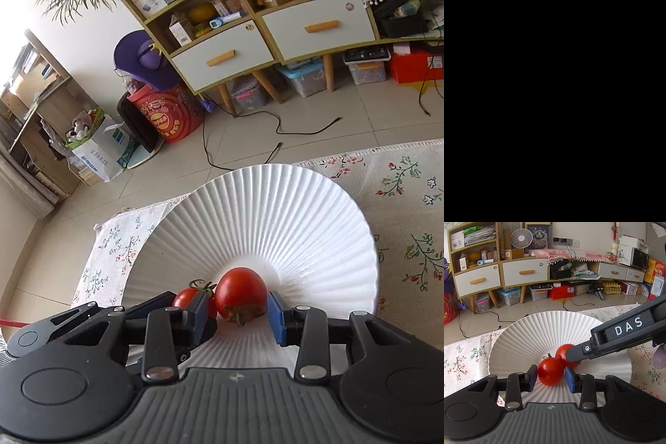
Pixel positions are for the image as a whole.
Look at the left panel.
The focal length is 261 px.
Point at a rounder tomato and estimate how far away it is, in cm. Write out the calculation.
Pixel: (240, 292)
Edge pixels: (215, 308), (264, 283)
Apparent size = √((264 − 215)² + (308 − 283)²) = 55 px
Real size ≈ 3.6 cm
Distance = focal length × real size ÷ apparent size = 261 × 3.6 ÷ 55 = 17.1 cm
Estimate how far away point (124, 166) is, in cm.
138.1
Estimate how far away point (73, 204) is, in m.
1.620
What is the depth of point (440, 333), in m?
0.118
